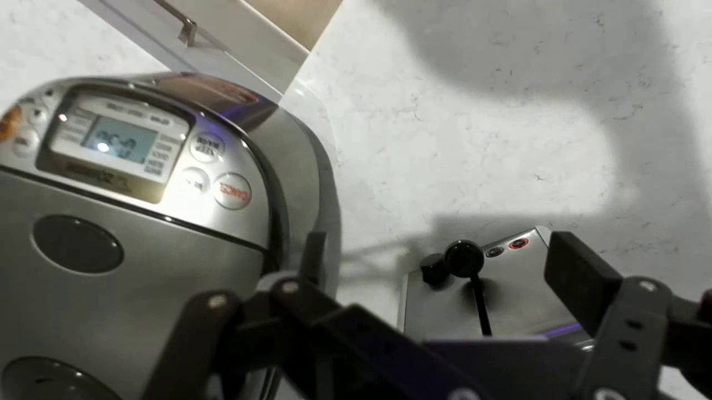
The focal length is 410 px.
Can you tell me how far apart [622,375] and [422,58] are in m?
0.332

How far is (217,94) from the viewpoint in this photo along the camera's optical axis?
300 millimetres

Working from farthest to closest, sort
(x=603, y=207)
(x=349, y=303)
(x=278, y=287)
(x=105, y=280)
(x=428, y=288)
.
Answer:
(x=349, y=303)
(x=603, y=207)
(x=428, y=288)
(x=105, y=280)
(x=278, y=287)

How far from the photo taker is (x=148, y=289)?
252 mm

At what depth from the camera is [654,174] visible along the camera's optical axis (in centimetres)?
37.0

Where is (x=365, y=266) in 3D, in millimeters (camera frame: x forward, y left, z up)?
(444, -6, -71)

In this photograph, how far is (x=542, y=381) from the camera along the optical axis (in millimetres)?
83

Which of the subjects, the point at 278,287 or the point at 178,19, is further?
the point at 178,19

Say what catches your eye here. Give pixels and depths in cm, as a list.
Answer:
- dial (433, 270): 36.3 cm
- round black lever knob (462, 259): 33.5 cm

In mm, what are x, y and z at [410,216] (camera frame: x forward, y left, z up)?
(417, -52, -16)

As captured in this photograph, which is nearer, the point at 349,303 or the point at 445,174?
the point at 445,174

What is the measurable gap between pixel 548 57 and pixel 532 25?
0.030 m

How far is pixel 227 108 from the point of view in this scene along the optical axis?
281 mm

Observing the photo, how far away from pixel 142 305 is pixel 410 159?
0.256 m

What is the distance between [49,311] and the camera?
0.839ft

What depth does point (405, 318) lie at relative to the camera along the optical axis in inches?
13.05

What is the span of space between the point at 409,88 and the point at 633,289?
0.959 feet

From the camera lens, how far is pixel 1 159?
23.0 centimetres
